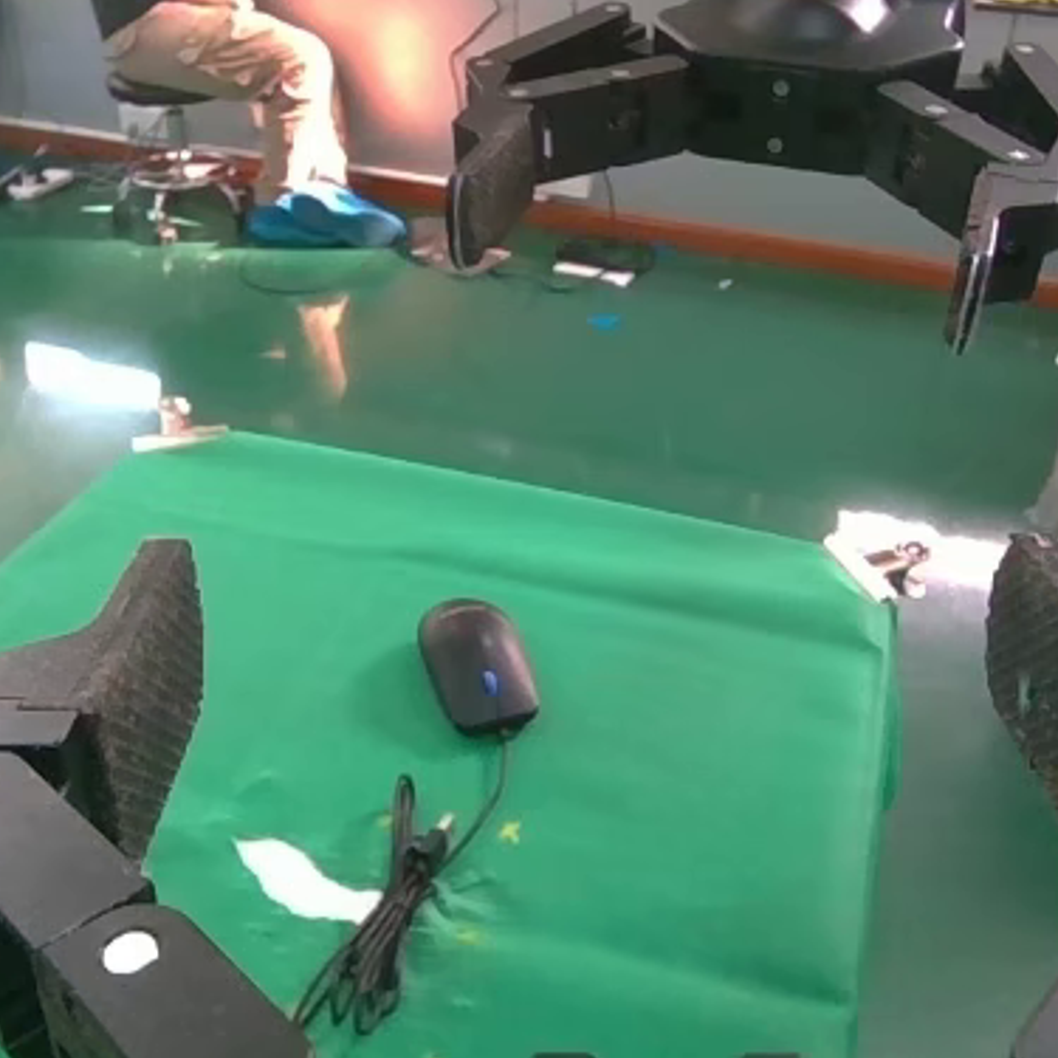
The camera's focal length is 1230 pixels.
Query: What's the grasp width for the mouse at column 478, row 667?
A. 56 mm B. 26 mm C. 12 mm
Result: A
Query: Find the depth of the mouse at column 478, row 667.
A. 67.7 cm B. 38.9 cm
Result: A
